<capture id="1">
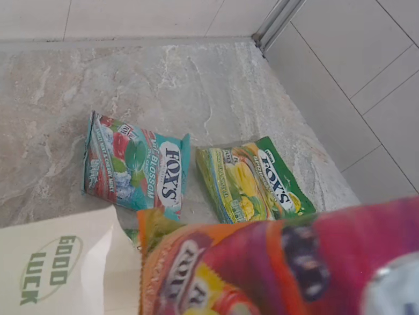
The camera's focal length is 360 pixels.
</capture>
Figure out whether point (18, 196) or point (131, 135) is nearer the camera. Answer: point (18, 196)
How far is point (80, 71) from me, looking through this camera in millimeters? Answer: 546
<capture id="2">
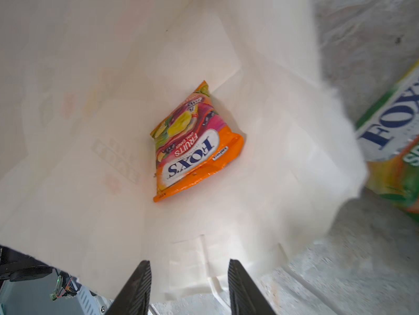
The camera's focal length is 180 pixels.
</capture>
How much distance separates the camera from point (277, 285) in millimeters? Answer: 204
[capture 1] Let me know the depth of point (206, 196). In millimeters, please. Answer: 543
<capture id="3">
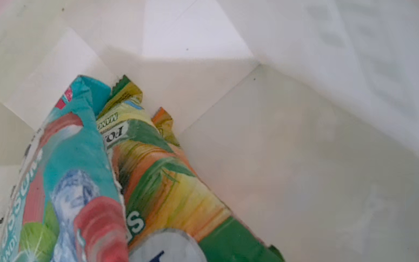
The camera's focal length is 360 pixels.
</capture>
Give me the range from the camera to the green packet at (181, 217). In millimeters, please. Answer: 158
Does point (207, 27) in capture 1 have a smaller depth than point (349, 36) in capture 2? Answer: No
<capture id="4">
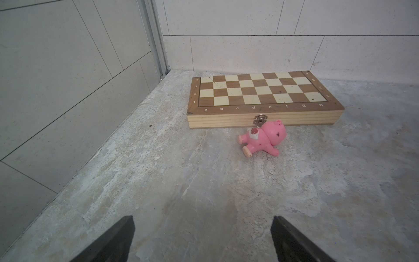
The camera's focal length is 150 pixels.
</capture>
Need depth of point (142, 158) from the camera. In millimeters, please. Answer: 229
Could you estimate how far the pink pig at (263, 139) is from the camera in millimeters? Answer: 203
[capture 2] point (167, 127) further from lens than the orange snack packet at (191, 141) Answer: Yes
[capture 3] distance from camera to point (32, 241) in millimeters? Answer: 117
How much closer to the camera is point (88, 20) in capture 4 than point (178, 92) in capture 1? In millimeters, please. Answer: 398
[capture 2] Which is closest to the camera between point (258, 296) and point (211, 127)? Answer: point (258, 296)
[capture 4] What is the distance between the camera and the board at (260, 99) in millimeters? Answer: 250
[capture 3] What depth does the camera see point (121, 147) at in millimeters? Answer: 186
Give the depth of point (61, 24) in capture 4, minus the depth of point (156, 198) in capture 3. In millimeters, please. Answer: 44
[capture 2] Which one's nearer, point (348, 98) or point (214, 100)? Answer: point (348, 98)
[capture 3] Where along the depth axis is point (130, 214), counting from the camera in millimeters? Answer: 164
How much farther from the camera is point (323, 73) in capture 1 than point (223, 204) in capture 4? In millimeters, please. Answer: 686
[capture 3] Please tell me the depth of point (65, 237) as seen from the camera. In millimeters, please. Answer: 106
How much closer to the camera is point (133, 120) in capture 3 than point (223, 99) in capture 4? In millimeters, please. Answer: 58
